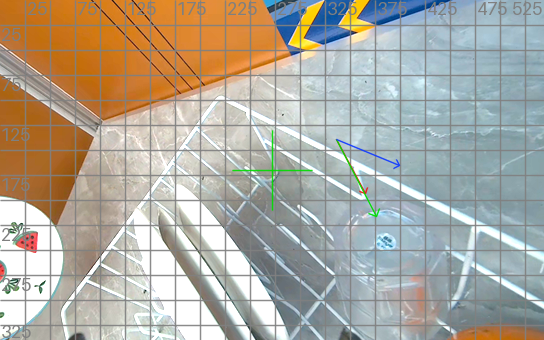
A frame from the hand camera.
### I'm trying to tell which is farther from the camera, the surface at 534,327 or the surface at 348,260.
surface at 534,327

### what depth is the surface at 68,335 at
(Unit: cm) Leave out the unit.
45.6

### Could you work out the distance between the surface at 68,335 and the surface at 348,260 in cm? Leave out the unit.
50.3

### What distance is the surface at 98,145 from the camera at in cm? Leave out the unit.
73.4

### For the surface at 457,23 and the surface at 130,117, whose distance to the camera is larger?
surface at 130,117

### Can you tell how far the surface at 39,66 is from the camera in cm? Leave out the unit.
65.7

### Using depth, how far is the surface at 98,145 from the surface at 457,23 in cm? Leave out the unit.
75.4

